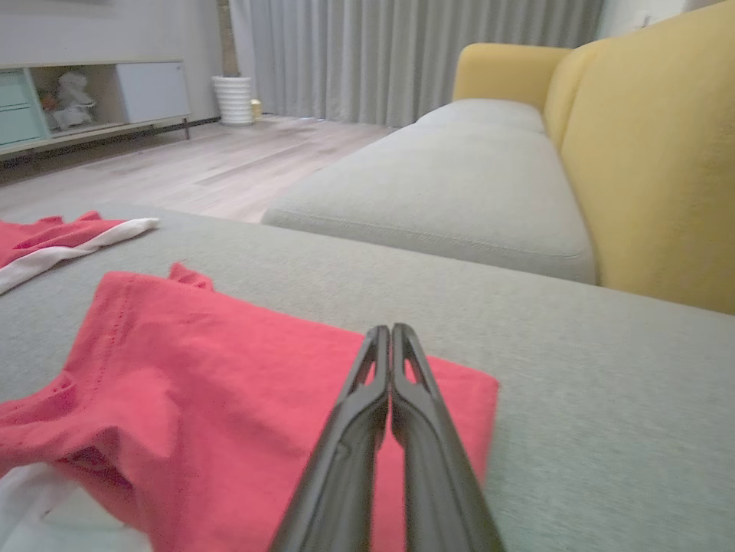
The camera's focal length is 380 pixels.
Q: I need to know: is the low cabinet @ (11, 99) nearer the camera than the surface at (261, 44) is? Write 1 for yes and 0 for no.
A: 1
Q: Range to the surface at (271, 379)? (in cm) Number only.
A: 16.8
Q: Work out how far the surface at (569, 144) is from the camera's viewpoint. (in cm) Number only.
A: 114.4
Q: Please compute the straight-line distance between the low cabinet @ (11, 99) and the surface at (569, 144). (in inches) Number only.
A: 92.1
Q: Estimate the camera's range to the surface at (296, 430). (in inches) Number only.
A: 5.8
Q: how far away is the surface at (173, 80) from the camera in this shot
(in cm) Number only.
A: 254.8
